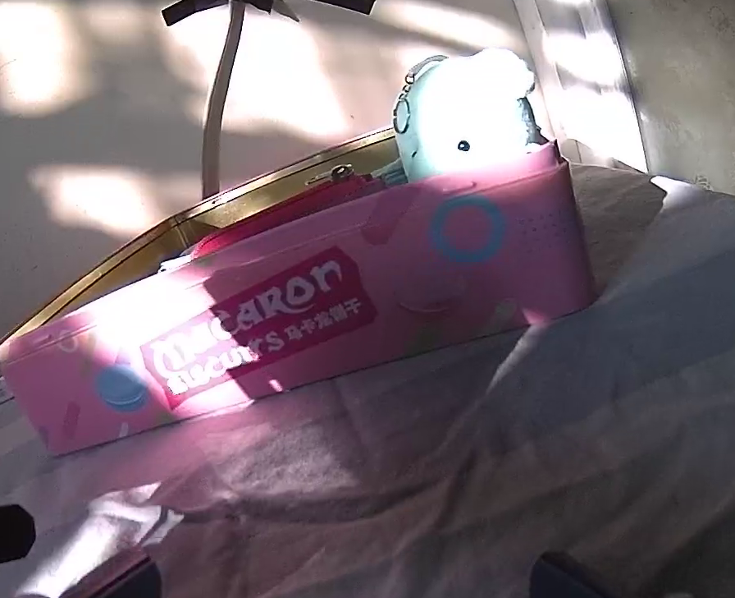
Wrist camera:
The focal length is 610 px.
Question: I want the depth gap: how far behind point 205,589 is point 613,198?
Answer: ~190 millimetres

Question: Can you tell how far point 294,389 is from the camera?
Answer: ~272 millimetres

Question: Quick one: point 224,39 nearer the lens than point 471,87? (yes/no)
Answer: no

